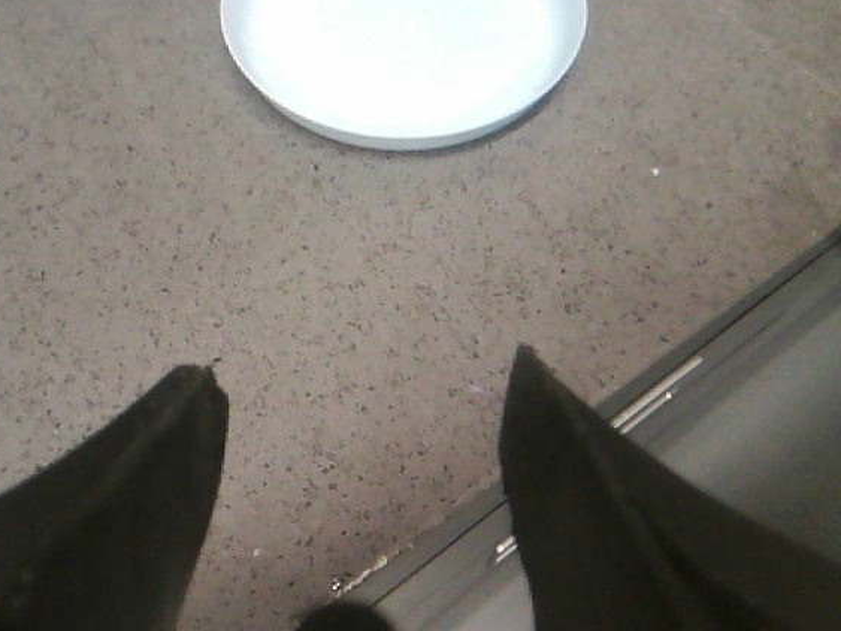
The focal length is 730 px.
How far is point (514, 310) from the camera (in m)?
0.299
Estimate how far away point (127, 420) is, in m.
0.096
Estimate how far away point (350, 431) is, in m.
0.273
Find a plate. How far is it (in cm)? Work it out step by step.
Location: (387, 36)
Endpoints: (224, 37), (583, 37)
Apparent size = 583 − 224 = 359 px
True size ≈ 17.5 cm
Depth = focal length × true size / apparent size = 730 × 17.5 / 359 = 35.6 cm
